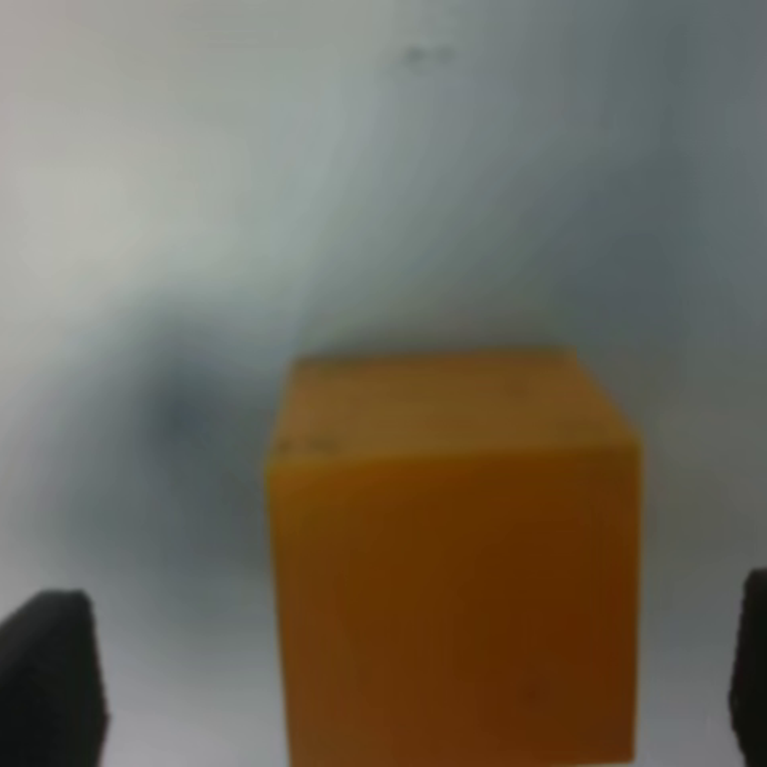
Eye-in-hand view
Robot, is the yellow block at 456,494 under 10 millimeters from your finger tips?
no
